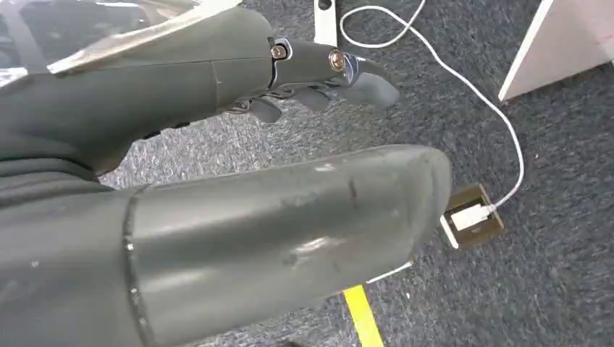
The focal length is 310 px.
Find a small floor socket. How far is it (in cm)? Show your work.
Pixel: (472, 227)
Edge pixels: (456, 192), (481, 242)
Span in the image = sqrt((481 - 456)^2 + (242 - 192)^2) = 56 px
Real span ≈ 12.1 cm
Distance from the camera = focal length * real span / span in the image = 310 * 12.1 / 56 = 67.0 cm
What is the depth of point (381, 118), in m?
0.778
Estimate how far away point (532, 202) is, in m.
0.689
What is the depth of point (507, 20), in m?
0.797
